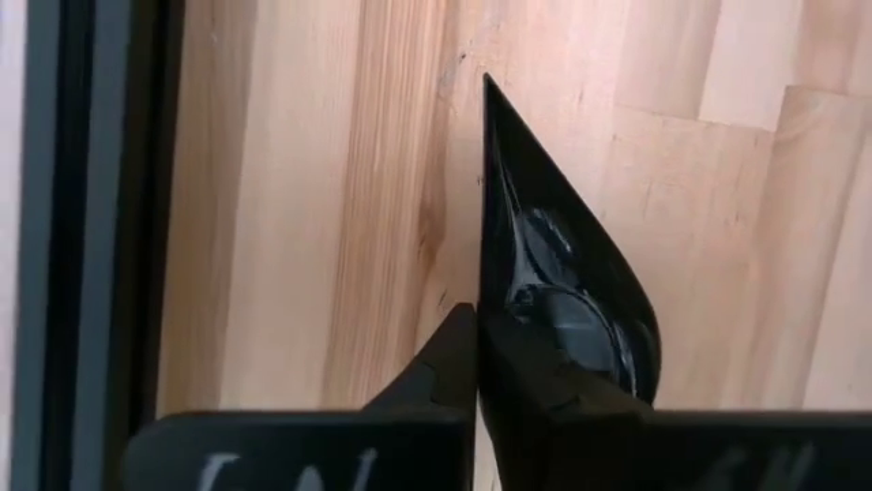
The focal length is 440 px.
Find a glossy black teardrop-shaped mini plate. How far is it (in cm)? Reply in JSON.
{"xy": [559, 278], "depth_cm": 10.6}
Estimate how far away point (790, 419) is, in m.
0.035
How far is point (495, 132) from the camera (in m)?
0.104
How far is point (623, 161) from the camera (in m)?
0.112
